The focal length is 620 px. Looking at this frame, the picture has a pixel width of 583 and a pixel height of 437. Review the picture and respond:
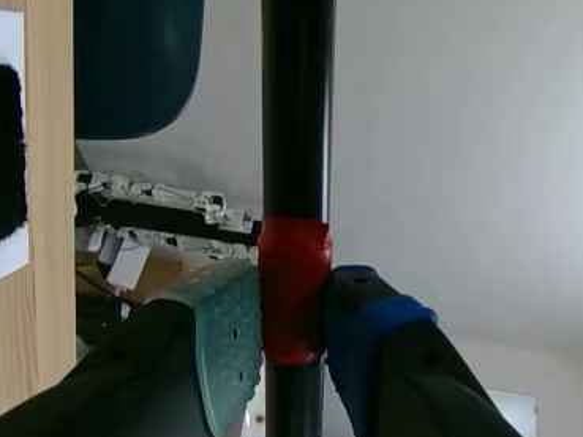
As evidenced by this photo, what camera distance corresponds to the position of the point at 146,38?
66.6 centimetres

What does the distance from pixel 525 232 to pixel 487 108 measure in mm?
581

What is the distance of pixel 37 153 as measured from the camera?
56.8 cm

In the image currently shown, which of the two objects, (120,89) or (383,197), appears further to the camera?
(383,197)

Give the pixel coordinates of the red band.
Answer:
(291, 292)

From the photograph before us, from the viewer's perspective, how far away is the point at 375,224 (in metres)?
2.143

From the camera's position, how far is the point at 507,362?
274.9 centimetres

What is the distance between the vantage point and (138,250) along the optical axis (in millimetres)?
2261

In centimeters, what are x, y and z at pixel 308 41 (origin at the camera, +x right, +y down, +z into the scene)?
(0.3, -3.0, 10.9)

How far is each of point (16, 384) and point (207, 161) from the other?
1.484m

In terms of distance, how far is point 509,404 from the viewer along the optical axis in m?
2.641

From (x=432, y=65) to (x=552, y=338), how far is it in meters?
1.602

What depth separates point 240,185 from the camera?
2.103 metres

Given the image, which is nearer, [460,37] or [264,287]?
[264,287]

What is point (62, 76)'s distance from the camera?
592mm

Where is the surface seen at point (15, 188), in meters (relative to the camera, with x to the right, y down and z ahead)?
(-0.160, -0.017, 0.377)

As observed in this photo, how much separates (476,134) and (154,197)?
1001 millimetres
